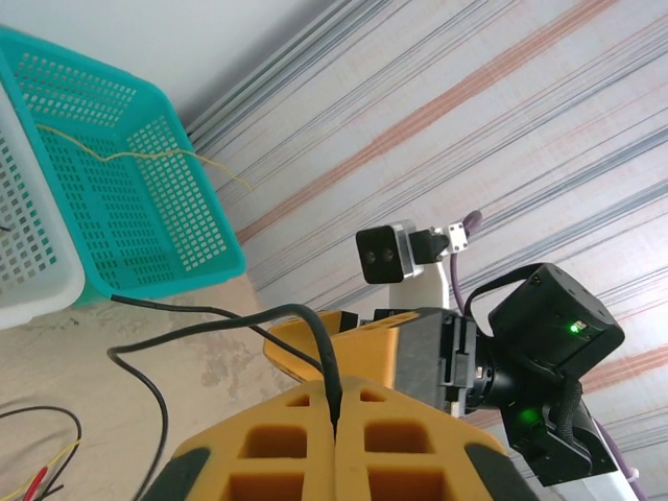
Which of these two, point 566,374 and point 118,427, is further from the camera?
point 118,427

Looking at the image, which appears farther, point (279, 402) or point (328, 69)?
point (328, 69)

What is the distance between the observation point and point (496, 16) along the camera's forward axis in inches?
26.62

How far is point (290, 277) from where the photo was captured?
33.62 inches

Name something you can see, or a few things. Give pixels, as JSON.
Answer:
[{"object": "black cable", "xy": [330, 365]}]

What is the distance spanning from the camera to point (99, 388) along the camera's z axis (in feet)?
1.513

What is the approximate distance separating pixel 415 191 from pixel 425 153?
0.069 meters

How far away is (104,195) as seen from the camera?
60.0 centimetres

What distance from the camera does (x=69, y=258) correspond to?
39.1 cm

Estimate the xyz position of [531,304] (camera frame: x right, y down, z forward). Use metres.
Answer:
(0.138, 0.039, 0.277)

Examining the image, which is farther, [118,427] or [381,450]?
[118,427]

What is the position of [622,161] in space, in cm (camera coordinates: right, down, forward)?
(45.5, -13.5, 62.6)

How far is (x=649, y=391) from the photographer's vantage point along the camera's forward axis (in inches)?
24.93

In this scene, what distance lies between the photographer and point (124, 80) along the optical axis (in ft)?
2.002

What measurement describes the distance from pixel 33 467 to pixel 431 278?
1.329 ft

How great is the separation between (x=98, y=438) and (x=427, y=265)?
40.3cm

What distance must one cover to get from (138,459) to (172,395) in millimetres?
91

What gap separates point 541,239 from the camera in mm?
675
